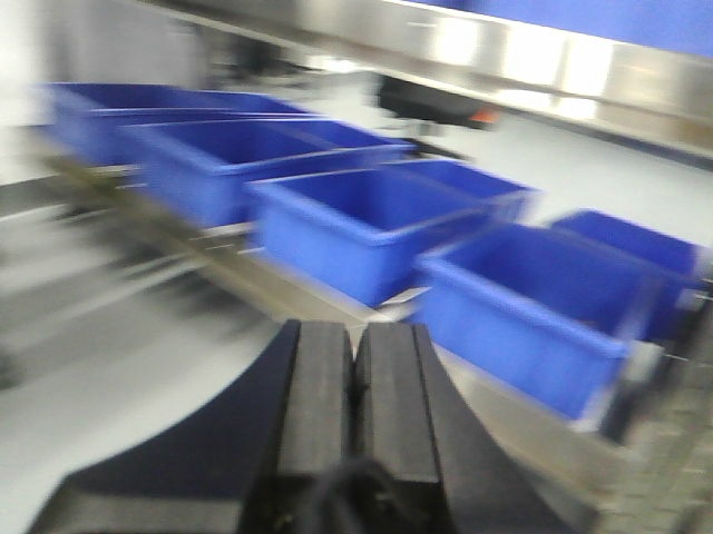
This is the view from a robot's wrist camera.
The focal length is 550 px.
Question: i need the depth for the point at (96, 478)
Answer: 6.3 cm.

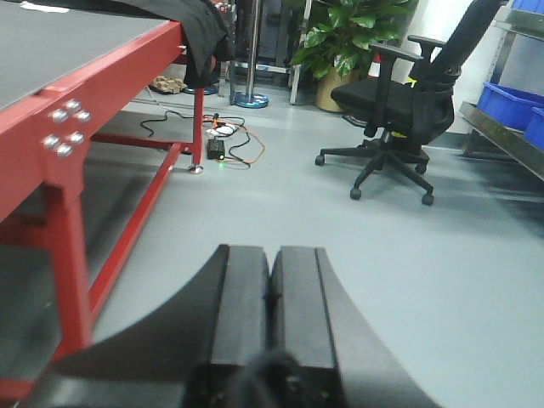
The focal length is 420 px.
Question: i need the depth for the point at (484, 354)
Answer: 126.2 cm.

